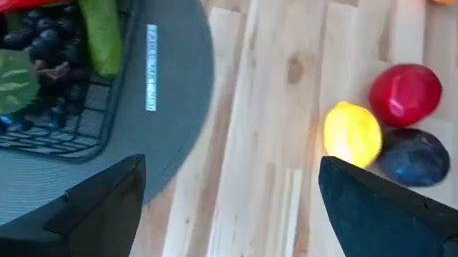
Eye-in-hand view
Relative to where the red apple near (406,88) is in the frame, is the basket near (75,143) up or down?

down

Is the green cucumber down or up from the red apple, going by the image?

up

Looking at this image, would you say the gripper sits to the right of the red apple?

No

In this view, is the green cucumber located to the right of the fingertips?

No

